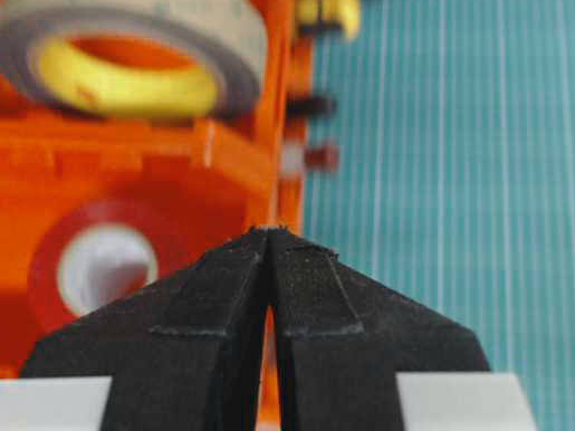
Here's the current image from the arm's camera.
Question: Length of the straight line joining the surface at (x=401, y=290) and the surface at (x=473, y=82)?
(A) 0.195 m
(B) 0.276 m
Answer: A

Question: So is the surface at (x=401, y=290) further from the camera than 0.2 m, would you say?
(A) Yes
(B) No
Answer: A

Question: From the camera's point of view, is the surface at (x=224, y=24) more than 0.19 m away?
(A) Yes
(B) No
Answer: A

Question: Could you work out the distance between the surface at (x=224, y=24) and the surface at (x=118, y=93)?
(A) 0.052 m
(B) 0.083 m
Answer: B

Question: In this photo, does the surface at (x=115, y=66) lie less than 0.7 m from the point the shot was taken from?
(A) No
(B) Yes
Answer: B

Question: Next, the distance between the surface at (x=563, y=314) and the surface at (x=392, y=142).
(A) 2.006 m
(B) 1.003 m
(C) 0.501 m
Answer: C

